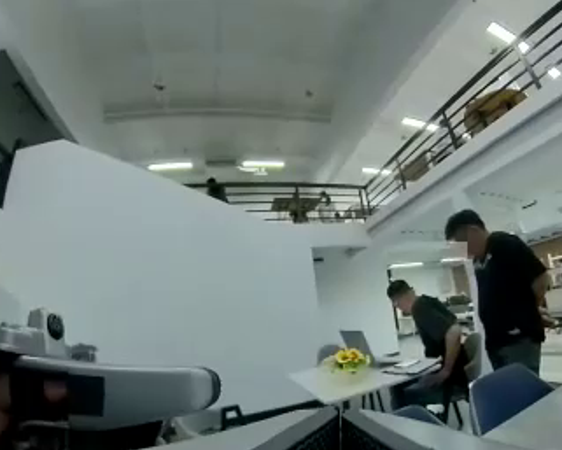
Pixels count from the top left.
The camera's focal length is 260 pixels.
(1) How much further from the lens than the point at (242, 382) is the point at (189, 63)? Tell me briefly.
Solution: Roughly 7.7 ft farther from the camera.
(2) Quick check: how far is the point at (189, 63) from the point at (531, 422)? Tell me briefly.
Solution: ~18.4 ft
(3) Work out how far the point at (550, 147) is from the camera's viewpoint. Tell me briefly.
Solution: About 6.0 ft from the camera.
